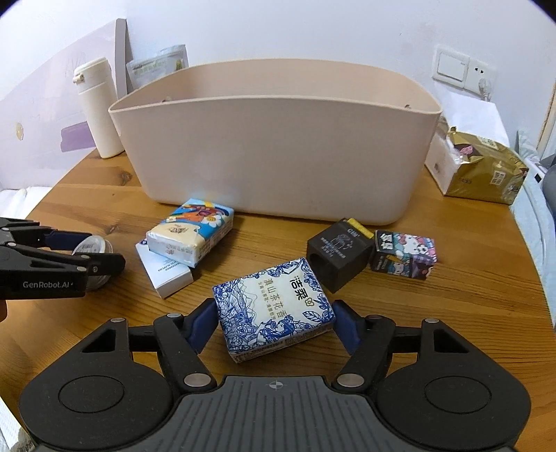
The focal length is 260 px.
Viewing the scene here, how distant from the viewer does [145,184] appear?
0.235 meters

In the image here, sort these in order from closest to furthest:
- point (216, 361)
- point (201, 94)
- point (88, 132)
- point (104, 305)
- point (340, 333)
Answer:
point (340, 333)
point (216, 361)
point (104, 305)
point (201, 94)
point (88, 132)

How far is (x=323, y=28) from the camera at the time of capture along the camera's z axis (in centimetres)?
40.9

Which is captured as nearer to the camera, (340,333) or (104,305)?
(340,333)

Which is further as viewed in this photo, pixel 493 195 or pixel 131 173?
pixel 131 173

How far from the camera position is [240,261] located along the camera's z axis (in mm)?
208

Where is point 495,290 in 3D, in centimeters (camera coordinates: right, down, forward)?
(20.0, 4.2, 17.2)

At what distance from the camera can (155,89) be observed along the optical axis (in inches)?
9.77

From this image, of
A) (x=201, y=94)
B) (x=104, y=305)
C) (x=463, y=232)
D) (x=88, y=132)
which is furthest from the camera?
(x=88, y=132)

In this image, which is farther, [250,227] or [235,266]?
[250,227]

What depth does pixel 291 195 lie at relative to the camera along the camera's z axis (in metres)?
0.206

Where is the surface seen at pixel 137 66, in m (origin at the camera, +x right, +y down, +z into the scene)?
(-0.248, -0.319, 0.333)

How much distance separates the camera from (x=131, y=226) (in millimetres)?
244

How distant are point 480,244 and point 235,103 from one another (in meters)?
0.261

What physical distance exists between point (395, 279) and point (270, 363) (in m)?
0.116

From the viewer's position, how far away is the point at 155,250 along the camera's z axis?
18.9 cm

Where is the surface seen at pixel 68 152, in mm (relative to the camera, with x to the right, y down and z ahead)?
(-745, -331, 664)

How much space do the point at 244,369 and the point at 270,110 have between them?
6.44 inches

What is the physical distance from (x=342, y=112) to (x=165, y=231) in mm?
148

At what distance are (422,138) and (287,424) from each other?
0.584 feet

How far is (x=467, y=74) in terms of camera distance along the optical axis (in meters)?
0.373

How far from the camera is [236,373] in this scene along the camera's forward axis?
5.85 inches

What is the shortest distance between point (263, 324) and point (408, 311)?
11.5cm
